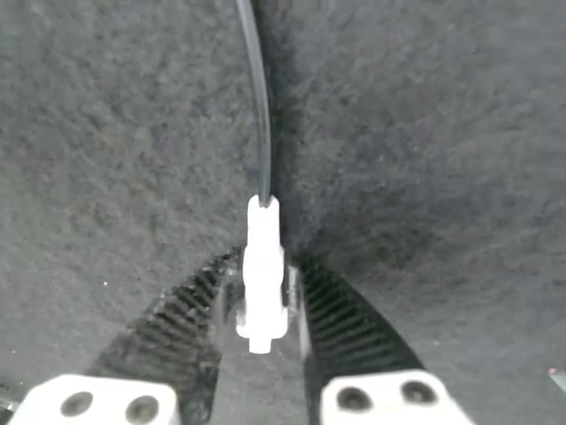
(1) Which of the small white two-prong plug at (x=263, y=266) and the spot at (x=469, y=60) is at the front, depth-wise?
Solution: the spot at (x=469, y=60)
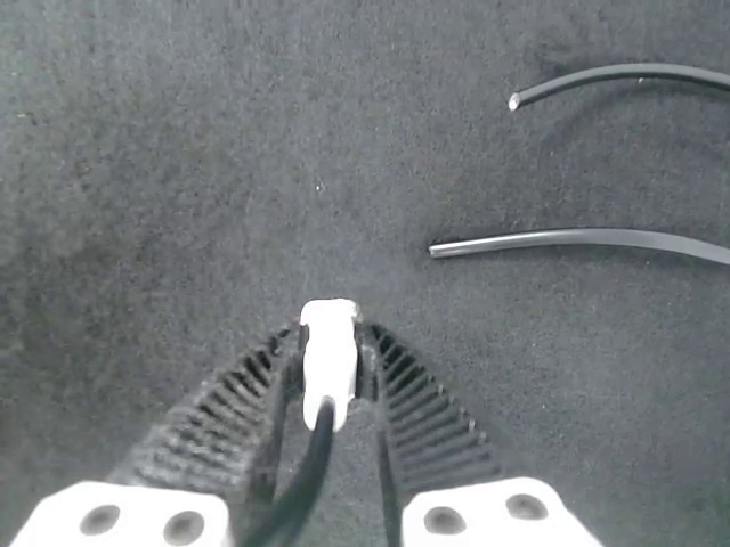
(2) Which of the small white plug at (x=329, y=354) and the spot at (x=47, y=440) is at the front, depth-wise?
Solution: the small white plug at (x=329, y=354)
